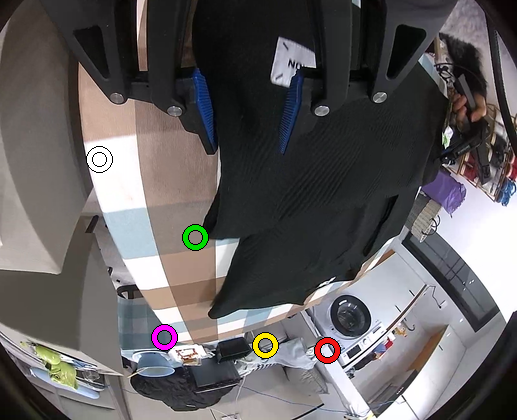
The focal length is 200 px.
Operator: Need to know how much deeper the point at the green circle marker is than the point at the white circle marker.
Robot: 3.3 inches
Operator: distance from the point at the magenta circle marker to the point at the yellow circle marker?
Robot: 38.0 inches
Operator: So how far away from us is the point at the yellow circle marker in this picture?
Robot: 48.9 inches
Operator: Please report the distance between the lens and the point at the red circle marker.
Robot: 54.7 inches
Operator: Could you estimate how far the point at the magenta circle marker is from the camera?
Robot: 25.1 inches
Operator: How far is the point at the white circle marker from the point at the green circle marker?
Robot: 5.0 inches
